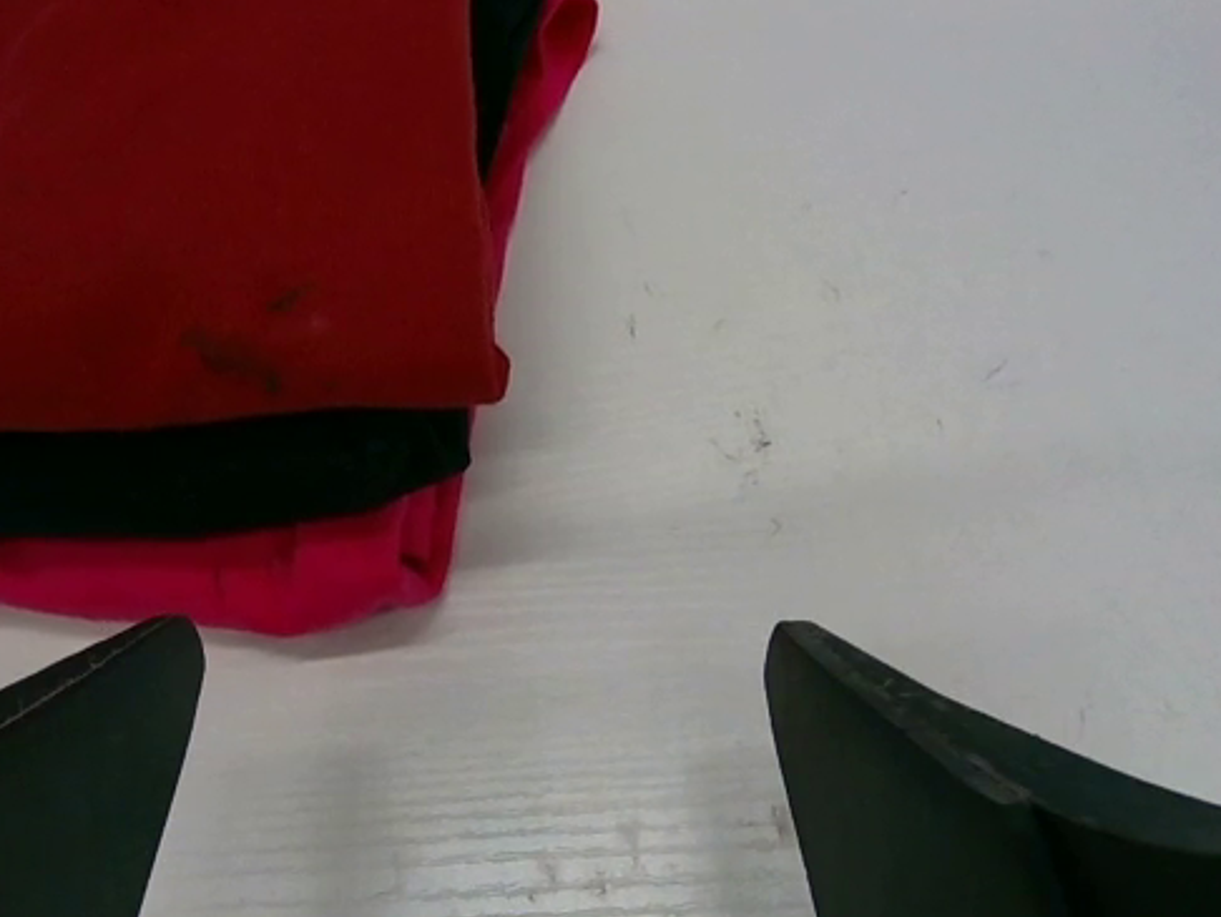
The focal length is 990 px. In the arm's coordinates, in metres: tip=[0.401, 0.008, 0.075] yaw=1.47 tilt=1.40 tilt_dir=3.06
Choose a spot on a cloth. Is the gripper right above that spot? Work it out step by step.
Cloth: pixel (257, 473)
Going straight down, the gripper lands at: (509, 753)
Error right in the picture ≈ -0.044 m
Error up in the picture ≈ 0.039 m
Picture right, in the arm's axes = (cos(yaw), sin(yaw)) = (cos(1.47), sin(1.47)) = (0.101, 0.995)
Picture up, in the arm's axes = (-sin(yaw), cos(yaw)) = (-0.995, 0.101)
Move = error right × picture right + error up × picture up = -0.044 × (0.101, 0.995) + 0.039 × (-0.995, 0.101) = (-0.043, -0.040) m
New position = tip + move = (0.401, 0.008) + (-0.043, -0.040) = (0.358, -0.032) m
Distance to move = √((-0.043)² + (-0.040)²) = 0.059 m
Lined up (within 0.02 m)? 0.059 ≥ 0.02, so no
